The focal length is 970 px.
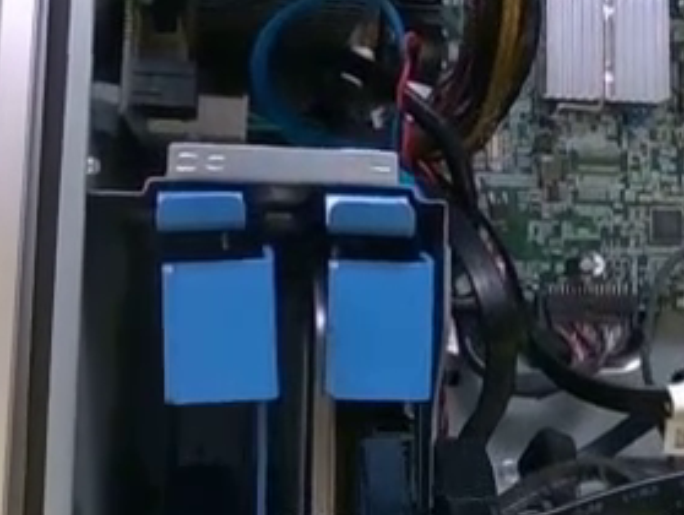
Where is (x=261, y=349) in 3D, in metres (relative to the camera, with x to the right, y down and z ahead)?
(-0.015, 0.017, 0.182)

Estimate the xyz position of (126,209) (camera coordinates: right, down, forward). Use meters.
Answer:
(-0.041, -0.009, 0.183)

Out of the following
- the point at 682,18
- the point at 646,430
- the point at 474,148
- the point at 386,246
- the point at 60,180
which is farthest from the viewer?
the point at 682,18

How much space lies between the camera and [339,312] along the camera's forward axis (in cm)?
18.3

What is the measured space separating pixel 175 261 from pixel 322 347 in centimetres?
3.2

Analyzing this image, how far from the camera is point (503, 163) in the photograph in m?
0.33

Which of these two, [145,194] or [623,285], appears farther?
[623,285]

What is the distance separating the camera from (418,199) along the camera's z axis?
7.35 inches

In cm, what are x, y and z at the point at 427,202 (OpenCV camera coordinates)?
(1.7, -1.1, 18.7)

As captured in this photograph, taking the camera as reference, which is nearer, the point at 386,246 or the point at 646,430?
the point at 386,246

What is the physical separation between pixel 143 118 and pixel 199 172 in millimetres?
28

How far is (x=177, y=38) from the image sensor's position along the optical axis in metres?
0.21

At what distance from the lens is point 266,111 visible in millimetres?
247

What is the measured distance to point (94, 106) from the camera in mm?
185

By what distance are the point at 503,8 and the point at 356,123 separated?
4.9cm

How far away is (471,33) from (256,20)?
0.198 ft

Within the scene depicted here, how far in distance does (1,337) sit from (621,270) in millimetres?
210

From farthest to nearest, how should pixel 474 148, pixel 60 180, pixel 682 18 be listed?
pixel 682 18 > pixel 474 148 > pixel 60 180

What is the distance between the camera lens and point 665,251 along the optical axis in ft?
1.09

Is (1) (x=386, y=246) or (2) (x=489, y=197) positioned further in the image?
(2) (x=489, y=197)

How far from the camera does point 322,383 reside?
188mm

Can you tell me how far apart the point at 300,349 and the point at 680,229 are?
0.621 ft

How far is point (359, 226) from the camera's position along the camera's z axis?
181 millimetres
